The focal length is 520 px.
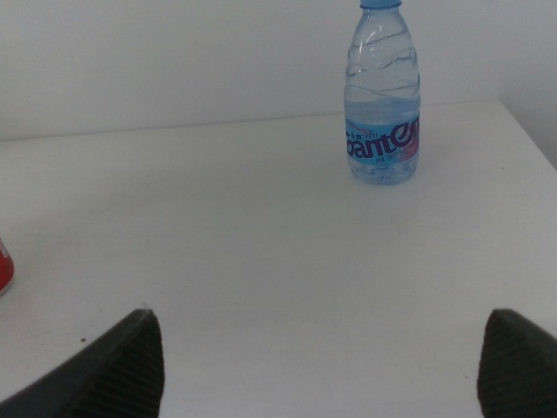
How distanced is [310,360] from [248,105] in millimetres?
380

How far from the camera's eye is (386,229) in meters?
0.41

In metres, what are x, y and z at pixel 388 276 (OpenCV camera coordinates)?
(0.076, 0.047, 0.363)

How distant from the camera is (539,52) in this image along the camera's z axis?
0.58 m

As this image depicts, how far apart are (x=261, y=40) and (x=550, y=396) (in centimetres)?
54.0

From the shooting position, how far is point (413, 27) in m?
0.57

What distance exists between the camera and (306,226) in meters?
0.43

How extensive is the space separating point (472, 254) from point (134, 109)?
42.6 cm

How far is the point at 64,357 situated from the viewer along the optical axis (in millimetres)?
331

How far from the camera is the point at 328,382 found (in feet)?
0.96

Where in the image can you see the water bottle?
(385,93)

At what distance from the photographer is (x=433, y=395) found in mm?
278

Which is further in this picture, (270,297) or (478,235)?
(478,235)

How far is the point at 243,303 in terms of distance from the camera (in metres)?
0.35

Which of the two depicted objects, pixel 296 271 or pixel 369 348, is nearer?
pixel 369 348

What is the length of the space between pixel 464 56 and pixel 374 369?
415mm

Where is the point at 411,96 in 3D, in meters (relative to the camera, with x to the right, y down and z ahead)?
(0.110, -0.092, 0.432)

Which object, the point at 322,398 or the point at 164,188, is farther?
the point at 164,188
